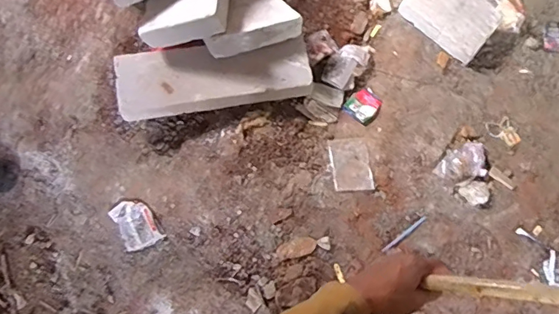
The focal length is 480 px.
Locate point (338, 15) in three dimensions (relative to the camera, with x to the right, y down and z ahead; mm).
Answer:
(206, -491, 1660)

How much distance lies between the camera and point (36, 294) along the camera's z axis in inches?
55.55

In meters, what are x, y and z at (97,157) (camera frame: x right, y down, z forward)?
(-0.563, 0.001, 1.479)

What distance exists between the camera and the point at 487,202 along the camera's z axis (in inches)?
55.36

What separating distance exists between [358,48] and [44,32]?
42.63 inches

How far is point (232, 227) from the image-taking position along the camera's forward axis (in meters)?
1.414

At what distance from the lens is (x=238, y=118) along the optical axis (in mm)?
1476

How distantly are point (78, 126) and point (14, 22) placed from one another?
0.537 metres

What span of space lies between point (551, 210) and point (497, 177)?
0.552 feet

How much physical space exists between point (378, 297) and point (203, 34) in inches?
41.93

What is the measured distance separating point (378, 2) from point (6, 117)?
1311 mm

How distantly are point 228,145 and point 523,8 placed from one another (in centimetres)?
108.2

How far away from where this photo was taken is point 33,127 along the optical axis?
4.999 ft

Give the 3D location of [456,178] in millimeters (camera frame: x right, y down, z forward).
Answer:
(532, 65, 1441)

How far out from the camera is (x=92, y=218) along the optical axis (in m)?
1.444

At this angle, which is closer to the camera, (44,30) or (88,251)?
(88,251)

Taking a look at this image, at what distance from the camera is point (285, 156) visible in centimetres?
144.7

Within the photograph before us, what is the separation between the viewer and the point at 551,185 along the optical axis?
1.403 meters

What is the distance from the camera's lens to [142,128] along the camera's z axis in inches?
59.55

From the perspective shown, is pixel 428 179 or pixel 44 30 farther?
pixel 44 30
